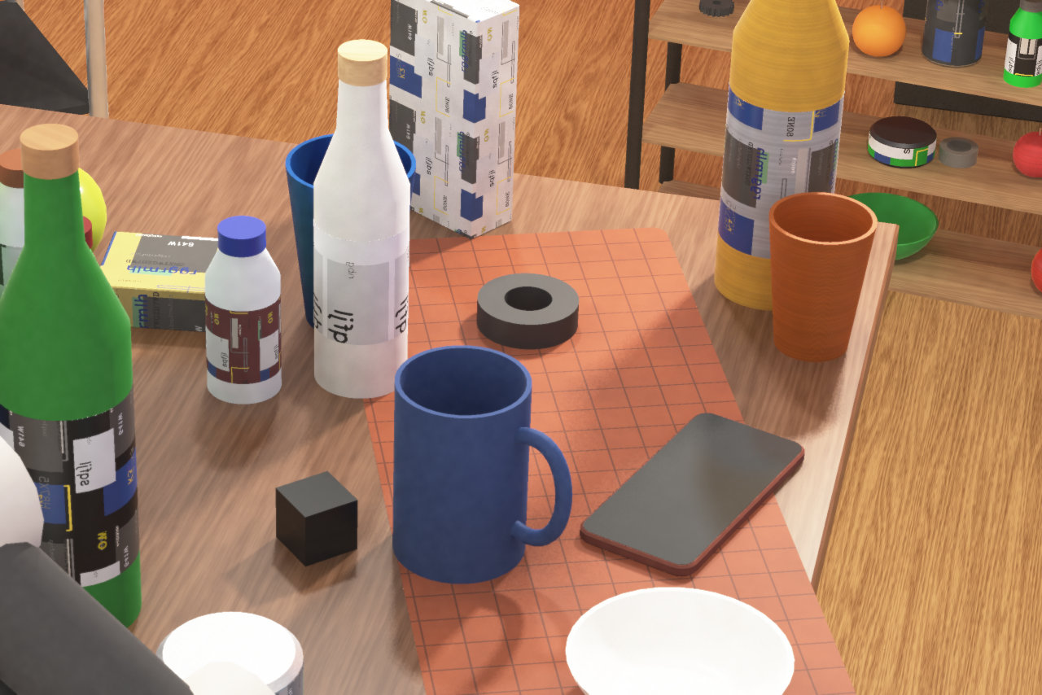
How far back from the lens is the bottle at (x=242, y=315)?
[A] 709 cm [B] 1385 cm [C] 186 cm [D] 363 cm
-> C
How far away does the cube at (x=316, y=518) sit from the point where this was shot?
[A] 300 cm [B] 898 cm [C] 519 cm [D] 173 cm
-> D
Need to know if the box at (x=160, y=278) is further from the camera than the spot at (x=709, y=81).
[A] Yes [B] No
-> B
Can you tell how far the phone at (x=692, y=494) is from the camera?
[A] 88 cm [B] 181 cm [C] 42 cm
-> B
Give me the depth of the spot at (x=796, y=149).
[A] 703 cm [B] 195 cm [C] 1334 cm [D] 370 cm
-> B
Length of the straight line joining the phone at (x=692, y=494) and the cube at (x=316, y=518)?
[A] 24 cm [B] 12 cm [C] 3 cm [D] 6 cm
-> A
Estimate the camera's range to the spot at (x=67, y=482).
[A] 37 cm [B] 77 cm [C] 18 cm [D] 162 cm
-> D
